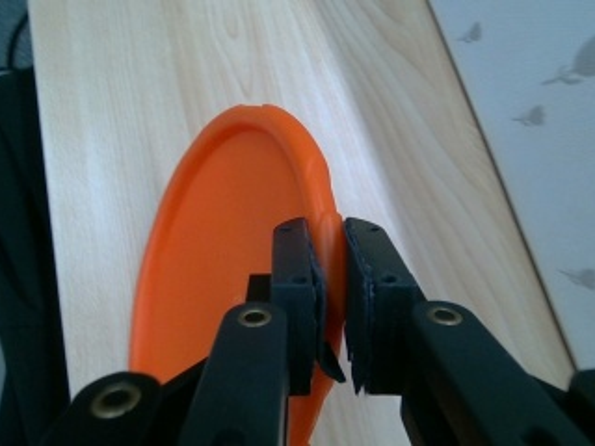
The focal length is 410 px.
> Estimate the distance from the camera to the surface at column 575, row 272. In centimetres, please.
about 22.4 cm
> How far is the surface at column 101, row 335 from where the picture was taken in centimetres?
about 20.3 cm
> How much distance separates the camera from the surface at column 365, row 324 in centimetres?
about 7.8 cm
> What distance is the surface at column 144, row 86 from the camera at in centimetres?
about 25.3 cm
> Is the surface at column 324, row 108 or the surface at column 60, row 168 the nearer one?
the surface at column 60, row 168
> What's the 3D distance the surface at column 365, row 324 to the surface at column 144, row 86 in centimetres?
about 23.2 cm
